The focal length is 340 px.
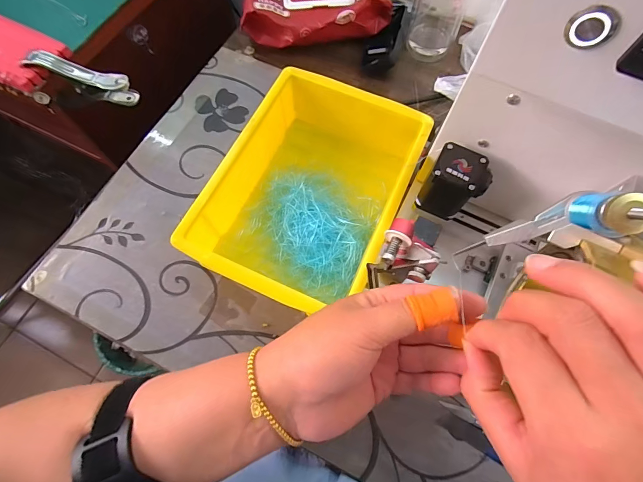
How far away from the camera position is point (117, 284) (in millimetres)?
367

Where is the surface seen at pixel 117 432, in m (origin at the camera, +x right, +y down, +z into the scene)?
(-0.122, 0.114, 0.202)

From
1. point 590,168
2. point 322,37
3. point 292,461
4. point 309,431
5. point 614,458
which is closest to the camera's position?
point 614,458

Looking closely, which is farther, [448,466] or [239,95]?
[239,95]

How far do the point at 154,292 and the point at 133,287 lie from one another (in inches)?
0.96

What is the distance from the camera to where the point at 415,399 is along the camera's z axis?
1.069 feet

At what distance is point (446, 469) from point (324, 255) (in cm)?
22.6

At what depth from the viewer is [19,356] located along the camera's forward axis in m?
1.15

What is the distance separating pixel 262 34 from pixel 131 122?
0.828ft

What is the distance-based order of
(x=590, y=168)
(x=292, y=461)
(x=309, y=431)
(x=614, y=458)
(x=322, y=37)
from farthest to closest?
(x=322, y=37), (x=292, y=461), (x=590, y=168), (x=309, y=431), (x=614, y=458)

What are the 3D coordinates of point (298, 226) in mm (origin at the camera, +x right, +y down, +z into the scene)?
(-24, -15, 356)

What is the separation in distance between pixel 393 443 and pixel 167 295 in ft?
0.89

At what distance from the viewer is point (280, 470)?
0.32 metres

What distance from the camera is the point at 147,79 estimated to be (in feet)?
1.75

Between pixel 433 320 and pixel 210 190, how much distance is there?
0.782ft

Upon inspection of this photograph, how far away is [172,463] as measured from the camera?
19.9 centimetres

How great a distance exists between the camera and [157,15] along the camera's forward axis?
1.616 ft

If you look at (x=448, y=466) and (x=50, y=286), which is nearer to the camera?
(x=448, y=466)

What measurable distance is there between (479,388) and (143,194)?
0.40 meters

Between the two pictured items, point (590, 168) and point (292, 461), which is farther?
point (292, 461)

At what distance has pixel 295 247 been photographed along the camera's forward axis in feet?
1.16

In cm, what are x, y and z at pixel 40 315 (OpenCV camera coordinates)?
(-94.9, 25.1, 114.3)

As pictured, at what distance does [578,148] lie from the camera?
0.951 ft
